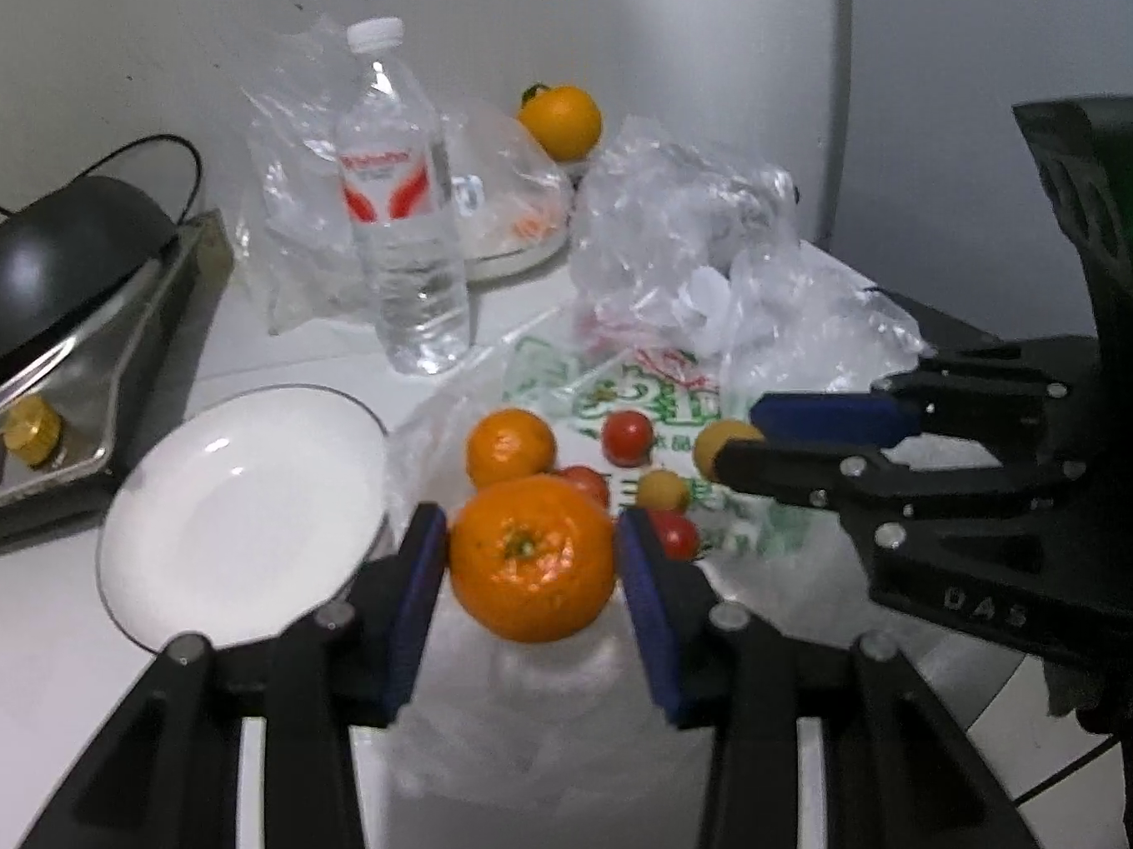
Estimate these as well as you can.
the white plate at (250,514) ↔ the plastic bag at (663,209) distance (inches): 12
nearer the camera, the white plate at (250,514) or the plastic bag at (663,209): white plate
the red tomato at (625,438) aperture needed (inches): 1
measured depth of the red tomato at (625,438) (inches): 10
